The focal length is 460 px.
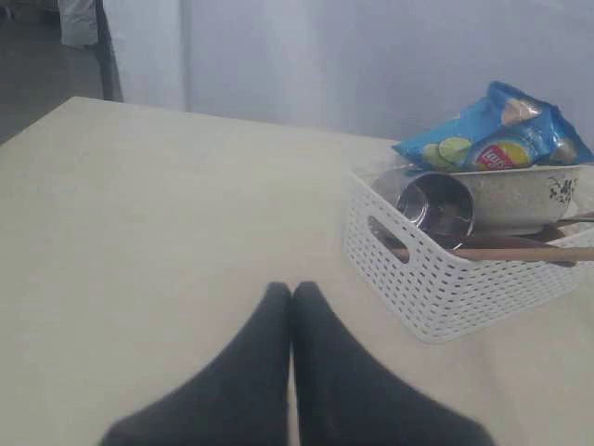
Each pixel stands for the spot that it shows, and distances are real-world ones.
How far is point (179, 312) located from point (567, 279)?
0.34 m

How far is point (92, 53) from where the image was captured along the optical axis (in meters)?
3.27

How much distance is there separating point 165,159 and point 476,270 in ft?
1.26

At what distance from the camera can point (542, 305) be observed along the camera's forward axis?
41.5cm

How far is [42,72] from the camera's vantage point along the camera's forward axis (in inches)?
110.81

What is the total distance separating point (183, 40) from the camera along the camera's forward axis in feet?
2.83

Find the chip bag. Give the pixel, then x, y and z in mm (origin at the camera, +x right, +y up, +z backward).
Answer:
[497, 131], at (172, 61, -392)

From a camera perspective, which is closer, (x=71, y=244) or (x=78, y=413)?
(x=78, y=413)

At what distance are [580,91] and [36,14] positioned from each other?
385.3 centimetres

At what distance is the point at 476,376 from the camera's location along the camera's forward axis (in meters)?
0.34

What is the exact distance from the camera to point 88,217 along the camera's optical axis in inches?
17.10

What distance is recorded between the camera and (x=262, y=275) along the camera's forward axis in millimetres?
400

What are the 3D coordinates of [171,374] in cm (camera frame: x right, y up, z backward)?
(-8.2, -11.3, -30.3)

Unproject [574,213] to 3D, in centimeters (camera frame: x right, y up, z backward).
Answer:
(25.2, -1.0, -41.7)

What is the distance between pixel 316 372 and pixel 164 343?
0.28 meters

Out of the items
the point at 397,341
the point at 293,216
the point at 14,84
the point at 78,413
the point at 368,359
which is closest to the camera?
the point at 368,359

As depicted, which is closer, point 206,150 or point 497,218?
point 497,218

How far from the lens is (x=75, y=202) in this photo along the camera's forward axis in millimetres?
453
